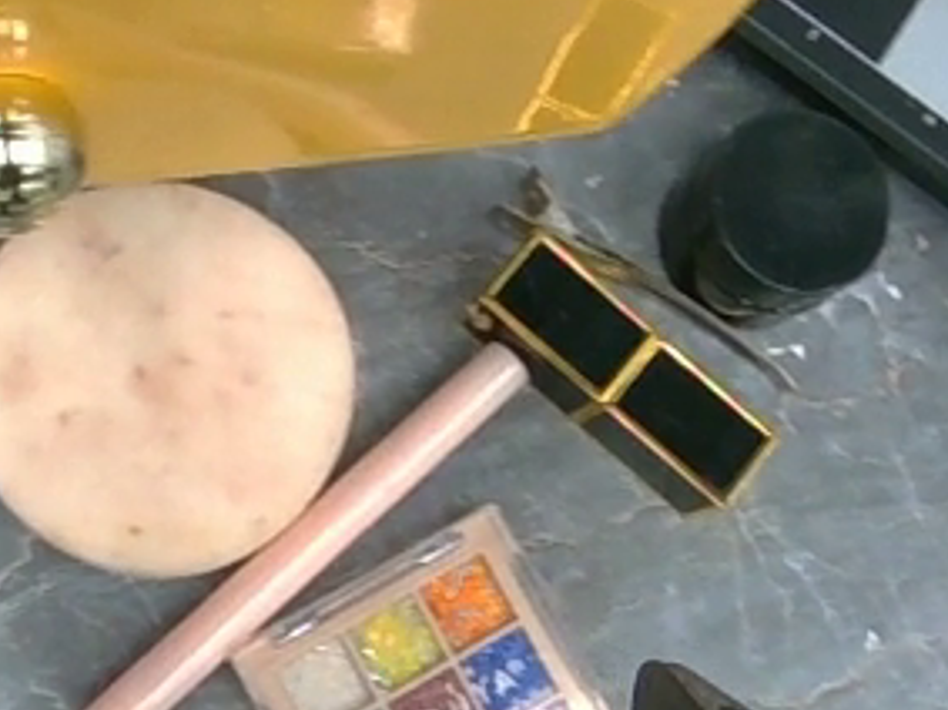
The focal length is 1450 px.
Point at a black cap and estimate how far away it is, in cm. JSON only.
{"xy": [775, 209], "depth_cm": 32.9}
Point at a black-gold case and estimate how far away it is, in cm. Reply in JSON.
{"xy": [628, 370], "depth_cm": 33.0}
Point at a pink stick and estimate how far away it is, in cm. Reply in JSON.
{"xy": [303, 550], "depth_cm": 32.5}
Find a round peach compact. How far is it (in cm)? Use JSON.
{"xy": [155, 376], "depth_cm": 32.3}
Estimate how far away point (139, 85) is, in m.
0.20
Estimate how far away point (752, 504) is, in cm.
35.5
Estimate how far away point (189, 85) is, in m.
0.21
